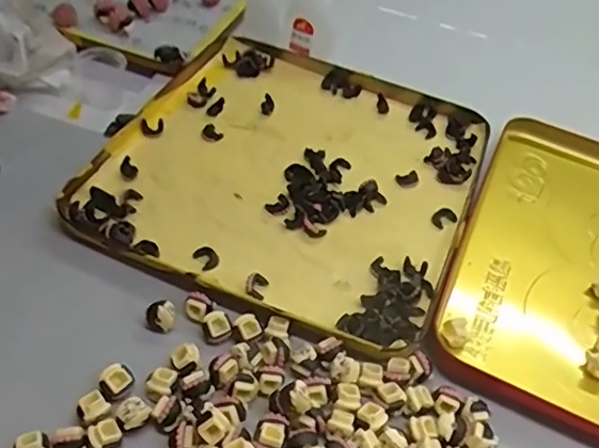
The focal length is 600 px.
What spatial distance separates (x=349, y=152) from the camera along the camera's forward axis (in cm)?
45.6

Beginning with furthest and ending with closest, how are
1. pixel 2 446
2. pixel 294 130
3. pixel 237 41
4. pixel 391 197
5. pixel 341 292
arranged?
pixel 237 41 > pixel 294 130 > pixel 391 197 > pixel 341 292 > pixel 2 446

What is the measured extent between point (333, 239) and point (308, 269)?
0.100ft

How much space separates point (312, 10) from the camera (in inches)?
19.66

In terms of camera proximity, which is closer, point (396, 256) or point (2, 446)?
point (2, 446)

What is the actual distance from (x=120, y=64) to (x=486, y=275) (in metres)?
0.307

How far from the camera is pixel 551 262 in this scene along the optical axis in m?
0.406

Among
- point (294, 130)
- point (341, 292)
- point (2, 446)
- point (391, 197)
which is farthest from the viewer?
point (294, 130)

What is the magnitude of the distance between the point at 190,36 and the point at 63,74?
0.376 ft

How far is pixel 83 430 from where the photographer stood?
28.7cm

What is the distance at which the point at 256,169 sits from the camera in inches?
16.81

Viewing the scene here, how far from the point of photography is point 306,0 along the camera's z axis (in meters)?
0.495

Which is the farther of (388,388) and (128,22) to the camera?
(128,22)

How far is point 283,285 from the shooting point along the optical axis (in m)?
0.368

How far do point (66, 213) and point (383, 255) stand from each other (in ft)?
0.648

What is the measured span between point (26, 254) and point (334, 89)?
271 mm

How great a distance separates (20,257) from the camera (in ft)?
1.161

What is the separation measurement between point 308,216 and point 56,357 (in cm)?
17.3

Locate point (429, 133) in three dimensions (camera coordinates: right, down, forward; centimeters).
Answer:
(10.2, -7.1, 47.3)

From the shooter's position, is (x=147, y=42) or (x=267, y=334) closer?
(x=267, y=334)

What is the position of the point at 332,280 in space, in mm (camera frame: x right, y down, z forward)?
(20, 35, 372)

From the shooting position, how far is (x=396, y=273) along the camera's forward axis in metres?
0.375

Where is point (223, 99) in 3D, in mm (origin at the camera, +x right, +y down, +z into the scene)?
(-59, -96, 471)
